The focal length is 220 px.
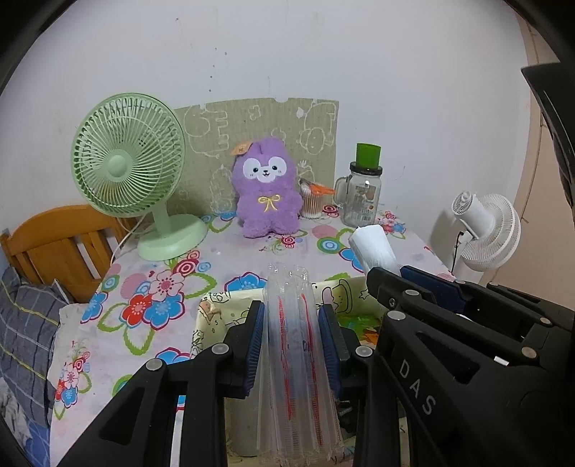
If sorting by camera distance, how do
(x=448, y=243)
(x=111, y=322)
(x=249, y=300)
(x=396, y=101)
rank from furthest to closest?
(x=448, y=243)
(x=396, y=101)
(x=111, y=322)
(x=249, y=300)

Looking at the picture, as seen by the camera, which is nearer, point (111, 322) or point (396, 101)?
point (111, 322)

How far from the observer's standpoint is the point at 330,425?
0.234 ft

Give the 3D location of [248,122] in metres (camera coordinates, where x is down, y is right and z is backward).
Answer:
(-0.296, -0.095, -0.441)

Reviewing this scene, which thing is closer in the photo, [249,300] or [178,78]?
[249,300]

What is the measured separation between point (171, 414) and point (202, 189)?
1.766 feet

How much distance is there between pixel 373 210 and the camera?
45.4cm

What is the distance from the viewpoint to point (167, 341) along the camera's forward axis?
0.25 metres

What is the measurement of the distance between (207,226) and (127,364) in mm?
355

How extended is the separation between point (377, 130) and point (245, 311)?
550 millimetres

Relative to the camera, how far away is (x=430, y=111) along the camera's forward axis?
0.46 meters

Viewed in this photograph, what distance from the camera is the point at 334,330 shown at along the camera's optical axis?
0.09m

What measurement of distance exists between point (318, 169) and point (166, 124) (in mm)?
386

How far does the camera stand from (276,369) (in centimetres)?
9.1

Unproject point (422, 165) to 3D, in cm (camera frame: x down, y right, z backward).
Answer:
(-26.9, 41.5, -56.4)

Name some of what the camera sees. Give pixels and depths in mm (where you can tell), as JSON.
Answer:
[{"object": "fabric bin", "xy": [212, 305], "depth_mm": 191}, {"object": "clear plastic sleeve pack", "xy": [293, 323]}]

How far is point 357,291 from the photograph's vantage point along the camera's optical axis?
0.21 metres

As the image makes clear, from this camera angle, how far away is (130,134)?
224 mm
